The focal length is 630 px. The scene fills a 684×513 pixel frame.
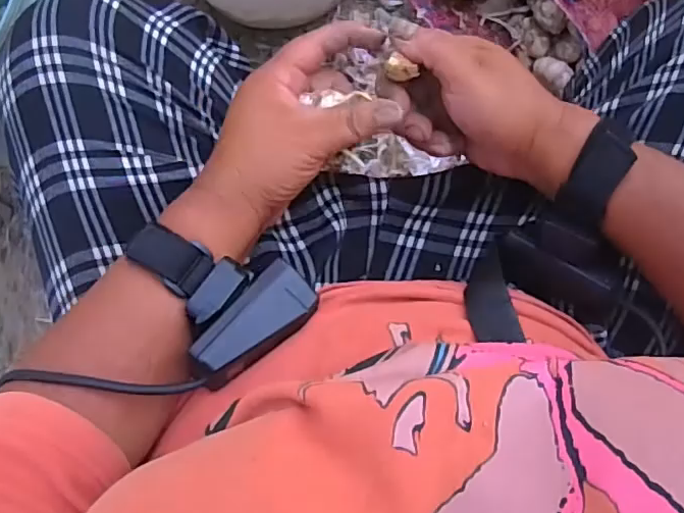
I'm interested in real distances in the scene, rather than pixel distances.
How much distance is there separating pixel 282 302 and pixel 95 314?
0.092m

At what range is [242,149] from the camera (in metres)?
0.321

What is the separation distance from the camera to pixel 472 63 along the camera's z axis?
317 millimetres

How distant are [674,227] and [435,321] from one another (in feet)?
0.429

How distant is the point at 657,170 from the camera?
0.292 meters

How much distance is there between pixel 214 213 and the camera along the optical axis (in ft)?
1.041

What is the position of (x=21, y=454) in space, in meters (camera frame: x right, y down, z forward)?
(-0.140, 0.087, 0.241)

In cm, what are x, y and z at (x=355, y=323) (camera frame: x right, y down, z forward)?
(0.6, 3.3, 31.1)

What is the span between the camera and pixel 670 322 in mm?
333

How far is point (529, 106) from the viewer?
0.314 meters

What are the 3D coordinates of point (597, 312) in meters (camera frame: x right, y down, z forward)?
(0.143, 0.031, 0.330)

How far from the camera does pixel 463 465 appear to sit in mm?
203

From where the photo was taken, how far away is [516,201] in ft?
1.307

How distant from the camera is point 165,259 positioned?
0.302 meters
